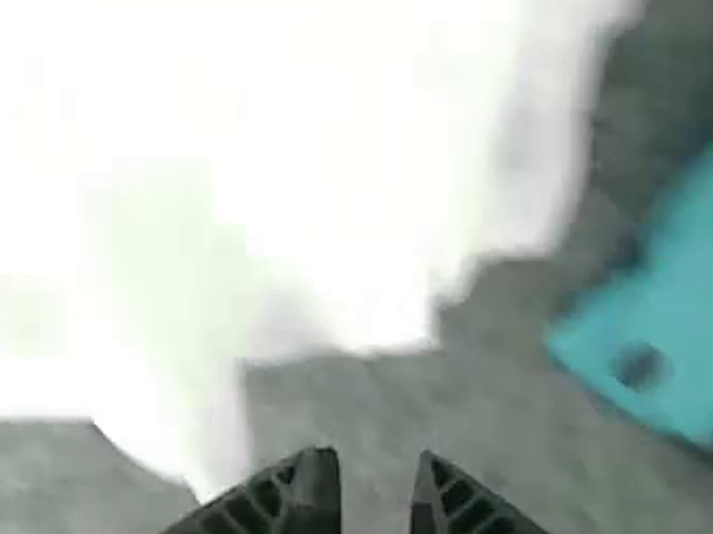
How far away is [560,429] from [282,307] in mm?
68

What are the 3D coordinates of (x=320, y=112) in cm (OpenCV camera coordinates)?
(-0.7, -3.1, 19.6)

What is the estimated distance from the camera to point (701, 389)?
0.622 ft

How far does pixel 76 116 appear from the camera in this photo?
0.648ft

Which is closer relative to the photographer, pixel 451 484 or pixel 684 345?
pixel 451 484

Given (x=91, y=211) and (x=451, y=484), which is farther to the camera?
(x=91, y=211)

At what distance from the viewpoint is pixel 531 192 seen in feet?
0.642

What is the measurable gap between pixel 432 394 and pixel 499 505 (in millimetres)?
92

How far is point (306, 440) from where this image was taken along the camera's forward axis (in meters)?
0.212

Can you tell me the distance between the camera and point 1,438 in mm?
213

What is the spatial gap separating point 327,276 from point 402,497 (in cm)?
5.4

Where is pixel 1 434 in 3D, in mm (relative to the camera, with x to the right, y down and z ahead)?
(-79, 37, 213)

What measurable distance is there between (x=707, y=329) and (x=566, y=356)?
0.029 m

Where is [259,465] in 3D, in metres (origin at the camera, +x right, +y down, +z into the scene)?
(-0.022, 0.045, 0.213)

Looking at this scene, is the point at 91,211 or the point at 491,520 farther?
the point at 91,211

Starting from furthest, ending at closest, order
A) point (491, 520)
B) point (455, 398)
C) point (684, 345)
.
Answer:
point (455, 398), point (684, 345), point (491, 520)

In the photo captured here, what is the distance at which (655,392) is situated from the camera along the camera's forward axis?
190mm

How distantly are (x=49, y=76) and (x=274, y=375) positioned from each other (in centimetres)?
7.6

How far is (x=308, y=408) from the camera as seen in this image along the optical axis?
0.689ft

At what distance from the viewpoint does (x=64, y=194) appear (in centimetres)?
20.1

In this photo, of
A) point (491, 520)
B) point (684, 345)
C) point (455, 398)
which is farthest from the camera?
point (455, 398)

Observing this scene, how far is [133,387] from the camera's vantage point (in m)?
0.210

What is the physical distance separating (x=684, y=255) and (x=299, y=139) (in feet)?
0.264
